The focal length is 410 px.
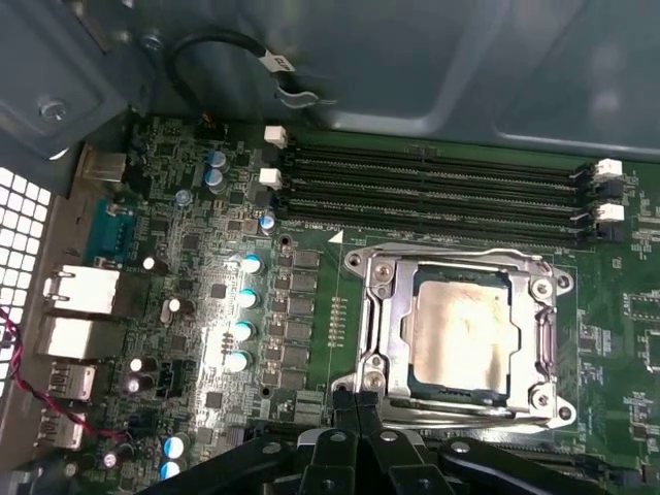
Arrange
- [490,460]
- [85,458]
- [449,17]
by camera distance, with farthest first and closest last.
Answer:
[85,458] → [449,17] → [490,460]

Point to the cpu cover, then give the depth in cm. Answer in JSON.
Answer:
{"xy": [384, 309], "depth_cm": 17.5}

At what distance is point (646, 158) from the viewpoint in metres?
0.193

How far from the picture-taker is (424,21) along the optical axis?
0.132 m

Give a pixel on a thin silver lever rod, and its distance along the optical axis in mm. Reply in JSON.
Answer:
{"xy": [464, 416], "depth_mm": 169}

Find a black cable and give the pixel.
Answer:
(218, 36)

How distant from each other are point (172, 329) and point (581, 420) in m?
0.179

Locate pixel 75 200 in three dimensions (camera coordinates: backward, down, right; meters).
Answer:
(-0.163, -0.021, -0.101)

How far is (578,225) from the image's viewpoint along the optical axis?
0.184 meters

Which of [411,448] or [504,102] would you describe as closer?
[411,448]

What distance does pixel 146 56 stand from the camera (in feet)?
0.498

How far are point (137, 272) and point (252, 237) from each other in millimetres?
52

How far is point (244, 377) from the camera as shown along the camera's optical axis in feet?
0.571

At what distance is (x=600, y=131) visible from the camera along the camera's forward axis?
0.586 feet

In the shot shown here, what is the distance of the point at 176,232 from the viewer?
18.7 centimetres

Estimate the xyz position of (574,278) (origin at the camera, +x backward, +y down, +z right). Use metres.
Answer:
(-0.183, 0.012, 0.112)

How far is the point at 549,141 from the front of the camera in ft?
0.623

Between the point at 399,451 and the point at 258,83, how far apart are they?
14.6 cm

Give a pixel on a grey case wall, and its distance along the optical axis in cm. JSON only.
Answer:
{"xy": [411, 61], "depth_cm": 15.2}

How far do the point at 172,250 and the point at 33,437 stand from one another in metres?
0.088

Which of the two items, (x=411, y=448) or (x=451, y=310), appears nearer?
(x=411, y=448)
